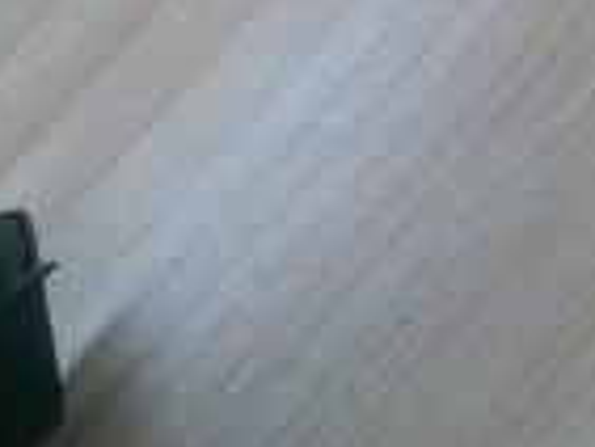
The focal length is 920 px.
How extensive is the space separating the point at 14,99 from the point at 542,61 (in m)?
0.064

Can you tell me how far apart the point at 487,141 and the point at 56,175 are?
50mm

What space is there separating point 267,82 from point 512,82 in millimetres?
30

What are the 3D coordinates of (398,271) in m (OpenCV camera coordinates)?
(0.011, 0.005, 0.101)

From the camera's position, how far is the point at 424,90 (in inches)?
4.36

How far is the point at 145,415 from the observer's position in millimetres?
99

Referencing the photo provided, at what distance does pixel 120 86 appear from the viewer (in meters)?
0.117

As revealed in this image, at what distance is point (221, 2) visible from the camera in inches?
4.72

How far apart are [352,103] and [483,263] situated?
26 mm

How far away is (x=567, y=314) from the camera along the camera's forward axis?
9.7cm

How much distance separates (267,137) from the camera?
11.1 cm

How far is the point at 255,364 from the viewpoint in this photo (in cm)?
9.9

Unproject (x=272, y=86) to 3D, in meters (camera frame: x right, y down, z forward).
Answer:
(-0.003, -0.017, 0.114)

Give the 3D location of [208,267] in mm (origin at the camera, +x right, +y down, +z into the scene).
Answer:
(-9, 5, 105)

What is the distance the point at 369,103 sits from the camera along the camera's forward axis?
0.364 feet

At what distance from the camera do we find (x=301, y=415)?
0.317 ft
